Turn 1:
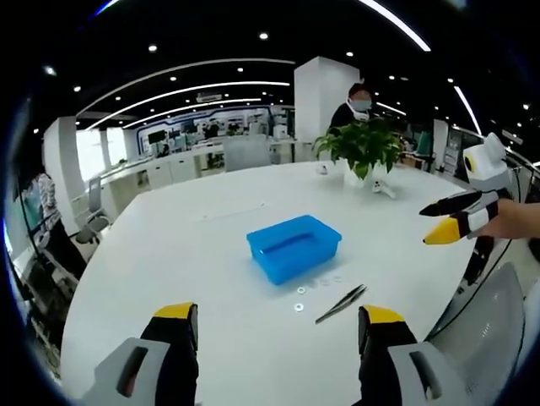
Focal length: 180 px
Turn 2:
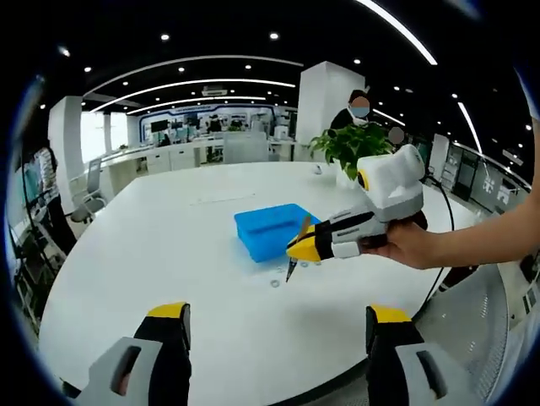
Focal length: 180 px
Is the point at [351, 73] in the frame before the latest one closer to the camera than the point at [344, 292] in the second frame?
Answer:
no
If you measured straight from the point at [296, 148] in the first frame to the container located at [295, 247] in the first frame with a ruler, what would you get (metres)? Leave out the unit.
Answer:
3.36
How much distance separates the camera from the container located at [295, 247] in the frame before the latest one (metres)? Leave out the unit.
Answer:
0.40
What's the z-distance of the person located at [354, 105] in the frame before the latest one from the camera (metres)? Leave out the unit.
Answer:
1.25
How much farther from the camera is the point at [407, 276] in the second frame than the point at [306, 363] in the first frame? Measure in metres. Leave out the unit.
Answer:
0.12
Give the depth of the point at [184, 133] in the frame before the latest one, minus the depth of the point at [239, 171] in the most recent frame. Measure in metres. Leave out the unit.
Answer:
3.17
